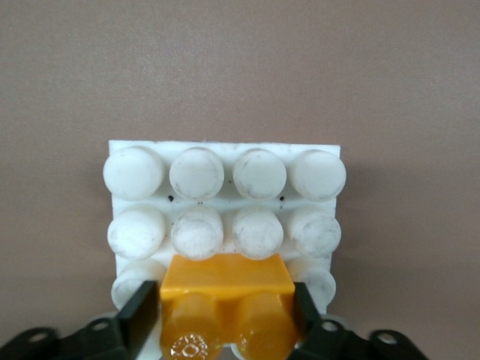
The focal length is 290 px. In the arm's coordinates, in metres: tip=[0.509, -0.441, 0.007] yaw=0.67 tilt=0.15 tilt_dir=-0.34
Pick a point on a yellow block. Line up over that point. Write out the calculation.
Yellow block: at (226, 296)
Spot straight below the gripper: (224, 293)
Gap right in the picture ≈ 0.001 m
Gap up in the picture ≈ 0.016 m
Picture right, in the arm's axes = (cos(yaw), sin(yaw)) = (cos(0.67), sin(0.67)) = (0.784, 0.621)
Picture up, in the arm's axes = (-sin(yaw), cos(yaw)) = (-0.621, 0.784)
Move = gap right · picture right + gap up · picture up = 0.001 · (0.784, 0.621) + 0.016 · (-0.621, 0.784) = (-0.009, 0.013) m
Target = tip + move = (0.509, -0.441) + (-0.009, 0.013) = (0.500, -0.428) m
Length of the move = √((-0.009)² + 0.013²) = 0.016 m
Lined up already (within 0.02 m)? 0.016 < 0.02, so yes
